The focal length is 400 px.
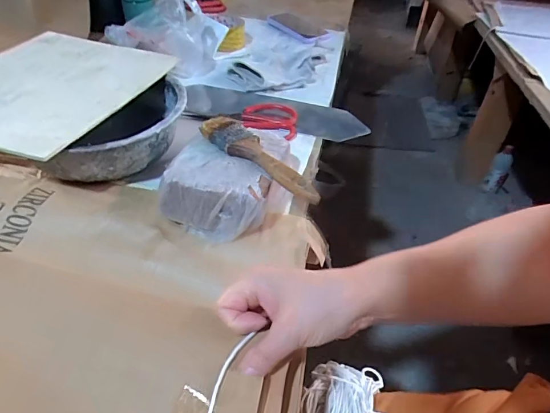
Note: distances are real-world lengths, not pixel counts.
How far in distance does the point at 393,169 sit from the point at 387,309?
61.58 inches

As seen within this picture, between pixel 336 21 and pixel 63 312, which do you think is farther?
pixel 336 21

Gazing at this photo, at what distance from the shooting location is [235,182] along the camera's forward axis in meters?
0.411

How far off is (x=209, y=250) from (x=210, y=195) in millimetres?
60

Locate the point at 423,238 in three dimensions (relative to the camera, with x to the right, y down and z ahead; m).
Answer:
(0.515, 0.112, 1.377)

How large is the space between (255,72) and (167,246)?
409 mm

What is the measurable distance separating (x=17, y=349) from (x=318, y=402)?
0.957 feet

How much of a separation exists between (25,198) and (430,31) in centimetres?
238.8

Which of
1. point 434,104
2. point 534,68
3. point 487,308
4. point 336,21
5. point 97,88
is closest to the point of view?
point 487,308

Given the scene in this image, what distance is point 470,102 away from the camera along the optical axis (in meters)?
1.994

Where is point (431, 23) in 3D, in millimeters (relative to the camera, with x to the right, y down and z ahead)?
(877, -1027, 2226)

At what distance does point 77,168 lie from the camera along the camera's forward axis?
0.457 meters

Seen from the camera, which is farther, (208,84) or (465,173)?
(465,173)

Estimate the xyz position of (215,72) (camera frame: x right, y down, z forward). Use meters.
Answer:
(-0.117, -0.266, 0.791)

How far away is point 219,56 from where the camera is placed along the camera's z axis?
827 millimetres

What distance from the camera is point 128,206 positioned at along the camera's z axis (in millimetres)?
459

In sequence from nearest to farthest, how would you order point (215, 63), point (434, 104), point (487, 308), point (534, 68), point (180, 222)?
point (487, 308)
point (180, 222)
point (215, 63)
point (534, 68)
point (434, 104)

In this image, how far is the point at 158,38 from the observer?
0.735 metres

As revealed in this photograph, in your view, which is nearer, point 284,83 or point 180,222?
point 180,222

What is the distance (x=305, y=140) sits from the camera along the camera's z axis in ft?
1.996

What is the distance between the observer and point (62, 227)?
430 millimetres

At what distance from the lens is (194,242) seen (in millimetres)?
429

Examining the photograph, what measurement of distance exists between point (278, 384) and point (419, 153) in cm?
173.9
